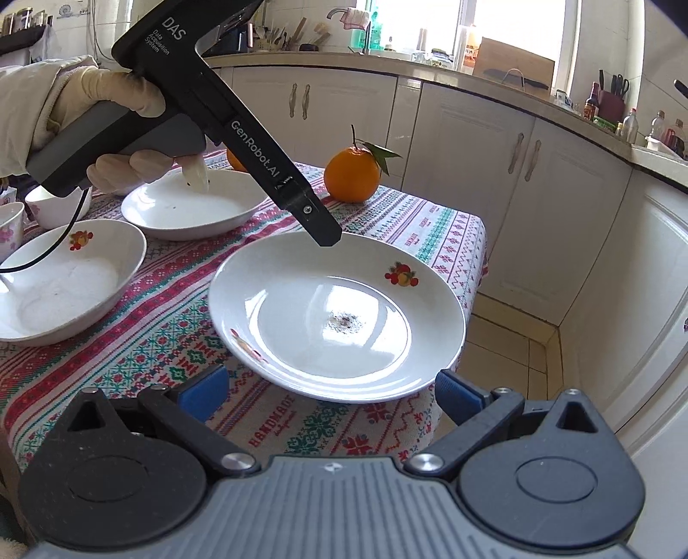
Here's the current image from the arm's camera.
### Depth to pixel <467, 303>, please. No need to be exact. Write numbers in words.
Two hundred ninety-seven millimetres.

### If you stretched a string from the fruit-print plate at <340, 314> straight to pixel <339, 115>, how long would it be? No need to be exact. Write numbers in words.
One thousand thirty-five millimetres.

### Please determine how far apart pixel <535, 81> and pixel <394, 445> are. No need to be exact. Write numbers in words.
One thousand four hundred eighty-six millimetres.

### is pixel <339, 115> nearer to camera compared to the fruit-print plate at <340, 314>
No.

